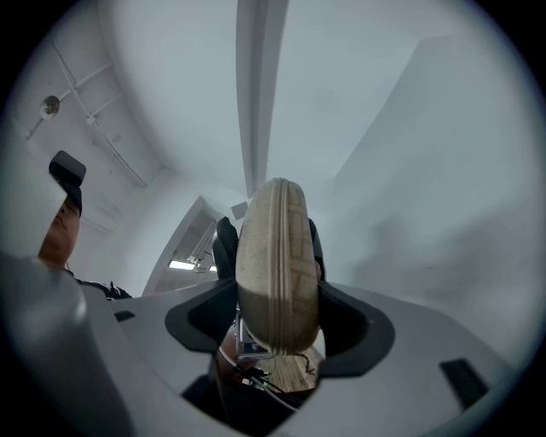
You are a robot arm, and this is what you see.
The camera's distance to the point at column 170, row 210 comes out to 58.1 inches.
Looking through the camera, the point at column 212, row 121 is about 29.2 inches away.
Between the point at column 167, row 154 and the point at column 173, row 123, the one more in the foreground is the point at column 173, row 123.
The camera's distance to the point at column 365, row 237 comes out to 14.0 inches.
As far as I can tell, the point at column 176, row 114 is 29.2 inches from the camera.
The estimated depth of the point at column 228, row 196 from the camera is 60.9 inches.
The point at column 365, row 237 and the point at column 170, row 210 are 81.4 inches apart.
